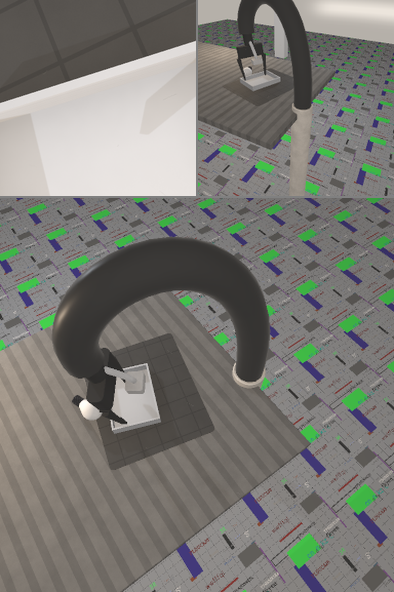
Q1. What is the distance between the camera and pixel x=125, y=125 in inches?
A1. Depth: 4.5 in.

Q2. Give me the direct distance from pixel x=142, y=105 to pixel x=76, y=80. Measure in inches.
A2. ~1.6 in

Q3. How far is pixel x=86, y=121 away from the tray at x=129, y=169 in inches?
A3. Around 1.5 in, point to point.

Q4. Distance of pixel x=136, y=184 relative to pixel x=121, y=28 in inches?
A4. Close to 3.7 in.

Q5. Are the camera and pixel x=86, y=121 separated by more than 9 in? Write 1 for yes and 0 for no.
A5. 0

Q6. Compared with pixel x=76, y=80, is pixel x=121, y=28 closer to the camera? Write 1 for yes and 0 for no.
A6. 0

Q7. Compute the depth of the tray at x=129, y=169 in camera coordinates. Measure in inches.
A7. I'd estimate 4.4 in.

